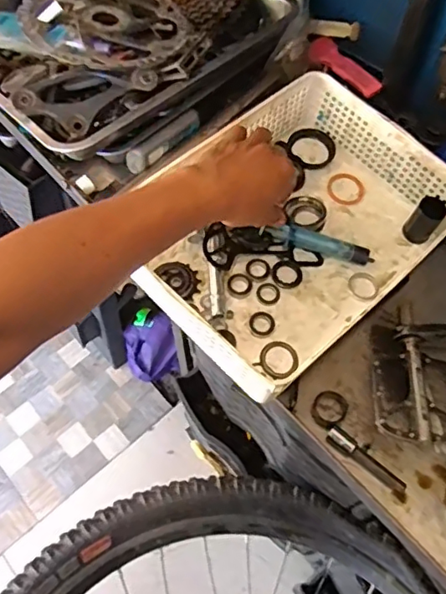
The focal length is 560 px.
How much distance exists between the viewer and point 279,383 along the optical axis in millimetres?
556

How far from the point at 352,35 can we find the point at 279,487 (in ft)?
1.957

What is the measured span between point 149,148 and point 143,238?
0.281 m

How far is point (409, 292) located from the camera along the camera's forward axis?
0.650 m

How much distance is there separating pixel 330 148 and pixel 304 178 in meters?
0.060

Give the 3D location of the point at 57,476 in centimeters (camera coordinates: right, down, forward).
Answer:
(-39.7, 42.9, 137.5)

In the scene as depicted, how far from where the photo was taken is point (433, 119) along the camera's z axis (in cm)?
72.1

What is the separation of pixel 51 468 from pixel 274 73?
1.069m

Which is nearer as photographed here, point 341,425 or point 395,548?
point 341,425

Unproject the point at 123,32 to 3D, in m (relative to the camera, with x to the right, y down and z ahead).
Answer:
(-0.120, -0.319, 0.665)

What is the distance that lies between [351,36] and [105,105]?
35.0cm

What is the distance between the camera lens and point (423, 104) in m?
0.715

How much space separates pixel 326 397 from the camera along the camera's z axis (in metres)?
0.578

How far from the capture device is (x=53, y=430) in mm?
1417

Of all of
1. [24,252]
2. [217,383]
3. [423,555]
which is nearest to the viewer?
[24,252]

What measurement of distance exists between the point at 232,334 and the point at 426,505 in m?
0.245

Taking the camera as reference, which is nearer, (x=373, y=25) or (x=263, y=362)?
(x=263, y=362)

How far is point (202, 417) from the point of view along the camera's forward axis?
2.982ft

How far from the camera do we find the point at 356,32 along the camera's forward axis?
73.2 cm

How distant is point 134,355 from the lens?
4.211ft

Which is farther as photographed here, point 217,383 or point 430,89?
point 217,383

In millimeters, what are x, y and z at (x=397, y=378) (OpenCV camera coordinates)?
(178, 83, 572)

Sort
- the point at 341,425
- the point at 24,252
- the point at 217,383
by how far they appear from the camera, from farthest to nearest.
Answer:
1. the point at 217,383
2. the point at 341,425
3. the point at 24,252
